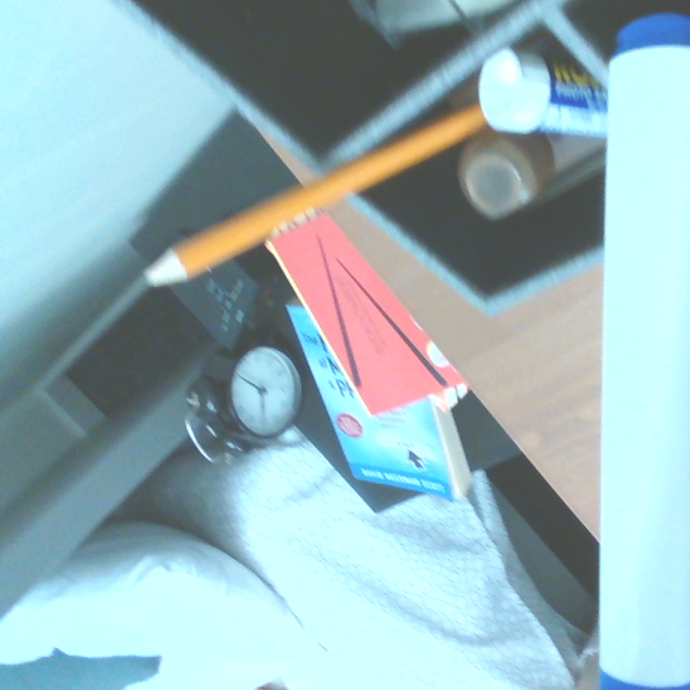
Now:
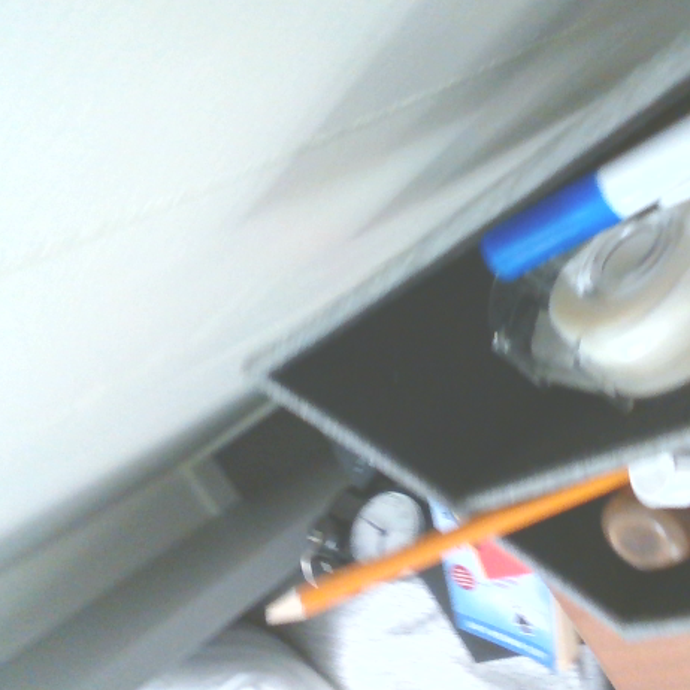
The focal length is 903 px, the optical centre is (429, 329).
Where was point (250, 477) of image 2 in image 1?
[103, 388]
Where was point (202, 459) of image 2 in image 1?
[56, 376]
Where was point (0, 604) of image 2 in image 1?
out of view
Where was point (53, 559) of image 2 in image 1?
out of view
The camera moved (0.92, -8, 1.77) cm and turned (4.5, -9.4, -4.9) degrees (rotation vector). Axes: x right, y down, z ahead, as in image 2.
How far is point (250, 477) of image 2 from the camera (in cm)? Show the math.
In image 1: (103, 388)
Lens distortion: small
Without the rotation = (103, 388) rotated by (-4.5, 9.4, 4.9) degrees = (254, 435)
Disparity in y = 435 - 477 = -42 px
Pixels from centre = 435 - 329 = 106 px
Depth = (focal length * move down - pixels from centre * move ahead) / disparity = (903 * (-8) - 106 * 1.77) / (-42) = (-7224 - 187.62) / (-42) = -7411.62 / (-42) = 176.5 cm
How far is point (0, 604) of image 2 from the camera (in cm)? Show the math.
In image 1: out of view, so can't triangulate
Estimated depth ≈ 154.6 cm
